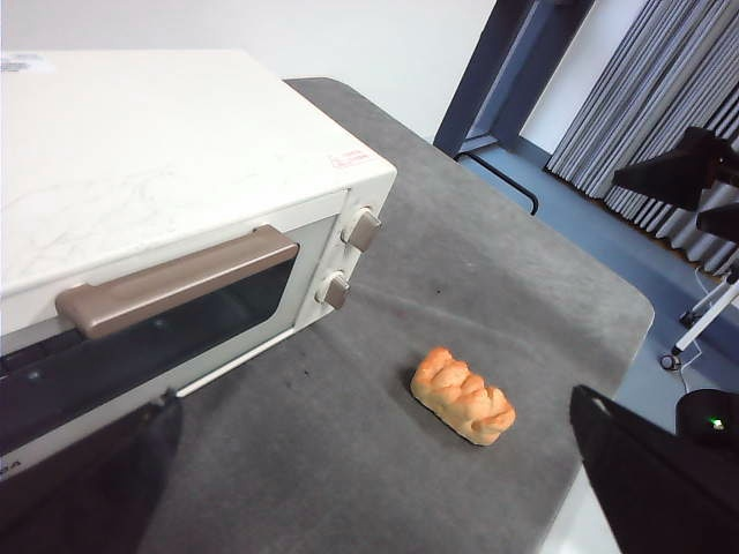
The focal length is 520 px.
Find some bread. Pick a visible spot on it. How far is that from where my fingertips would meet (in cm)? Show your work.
Where the fingertips would meet: at (382, 403), depth ≈ 12.3 cm
Bread: at (473, 409), depth ≈ 49.7 cm
Forward = object depth - fingertip depth = 49.7 - 12.3 = 37.4 cm
Right of the fingertips ≈ 9.0 cm
Down from the fingertips ≈ 9.5 cm
Total distance = √(forward² + right² + down²) = √(37.4² + 9.0² + 9.5²) = 39.6 cm
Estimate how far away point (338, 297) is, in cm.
49.3
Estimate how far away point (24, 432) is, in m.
0.299
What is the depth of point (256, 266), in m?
0.314
